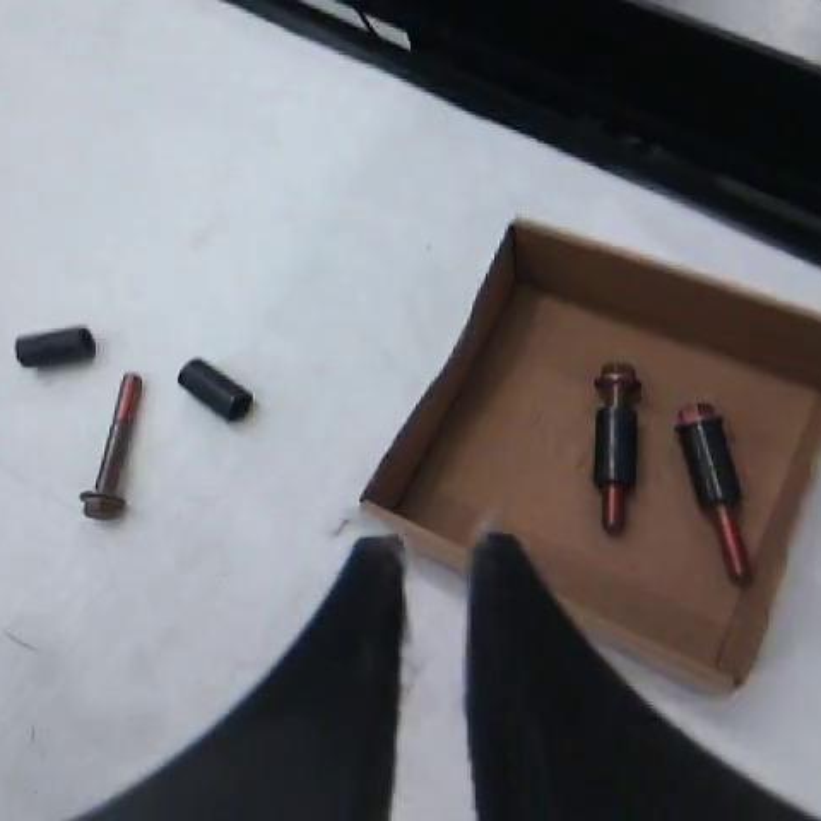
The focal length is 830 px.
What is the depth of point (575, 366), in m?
0.381
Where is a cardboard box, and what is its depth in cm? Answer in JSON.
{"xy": [517, 428], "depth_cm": 37.5}
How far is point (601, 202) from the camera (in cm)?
41.2
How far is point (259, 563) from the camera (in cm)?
36.9
